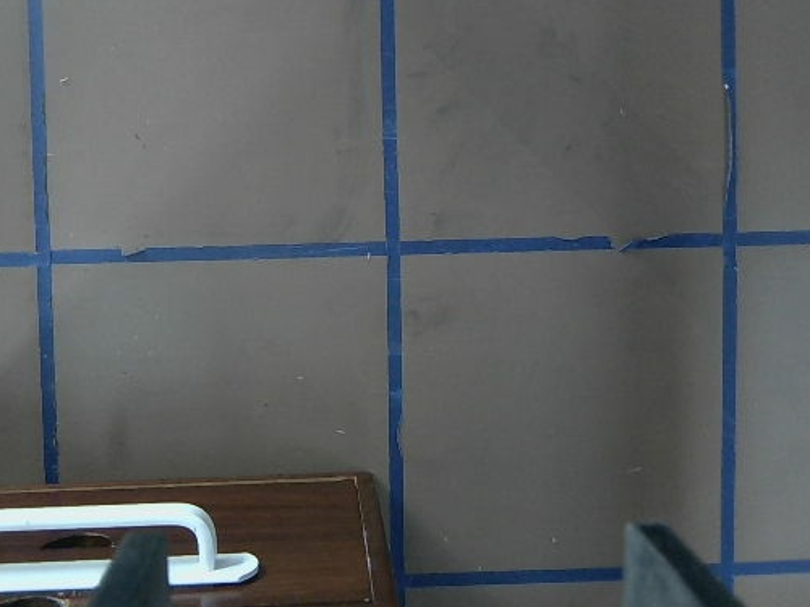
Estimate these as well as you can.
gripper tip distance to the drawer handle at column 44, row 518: 26.6 cm
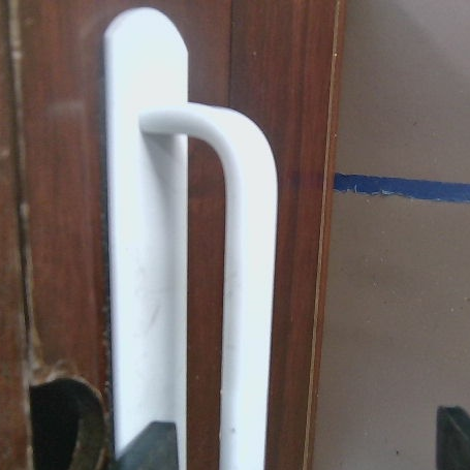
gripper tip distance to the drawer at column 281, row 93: 12.6 cm
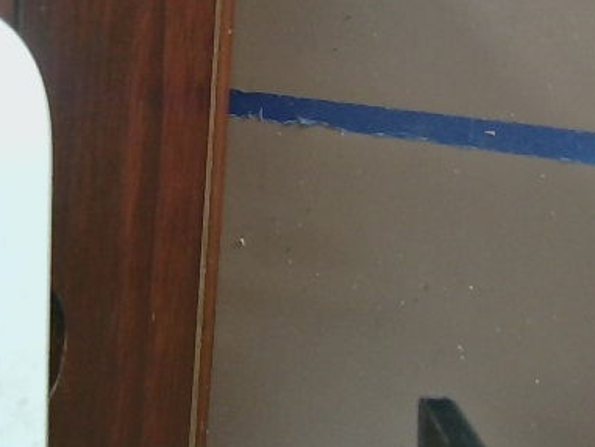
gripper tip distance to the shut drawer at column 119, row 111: 9.5 cm
